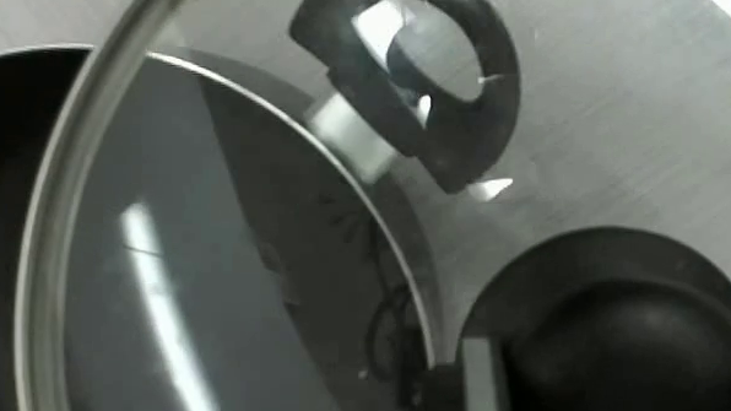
### The point at (442, 82) is how far from the camera in cm? Roughly is fine. Tell me briefly.
From the lens, the point at (442, 82) is about 22 centimeters away.

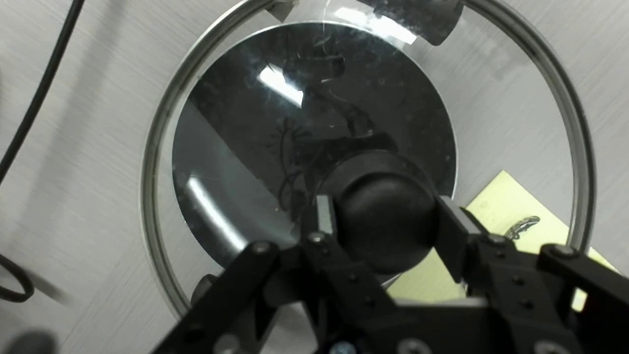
### The pot at (236, 123) is how far from the camera in cm? Roughly is fine. Tell me briefly.
From the lens, the pot at (236, 123) is about 20 centimeters away.

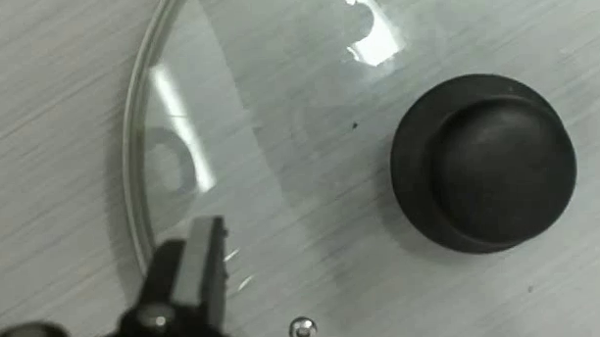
### The knob at (487, 161) is how far from the camera in cm? Roughly is fine. Tell me briefly.
From the lens, the knob at (487, 161) is about 24 centimeters away.

